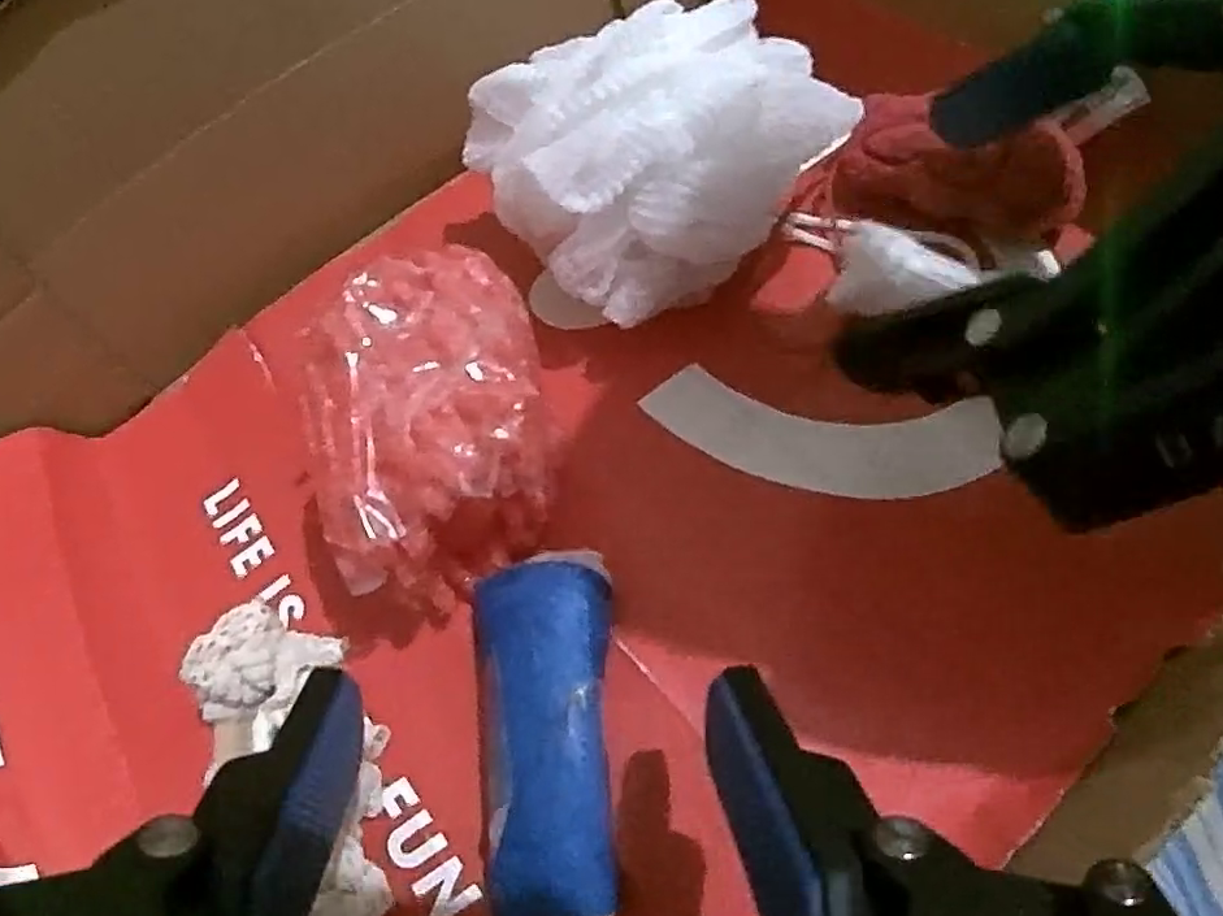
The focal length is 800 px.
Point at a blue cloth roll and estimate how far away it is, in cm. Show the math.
Location: (546, 752)
Edge pixels: (481, 750), (606, 747)
Size in the image = √((606 - 481)² + (750 - 747)²) = 125 px
Real size ≈ 2.5 cm
Distance = focal length × real size / size in the image = 800 × 2.5 / 125 = 16.0 cm
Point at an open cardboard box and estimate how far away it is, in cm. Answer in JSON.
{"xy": [270, 103], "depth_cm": 20.8}
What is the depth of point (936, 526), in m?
0.163
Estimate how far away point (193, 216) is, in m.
0.218
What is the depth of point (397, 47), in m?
0.218
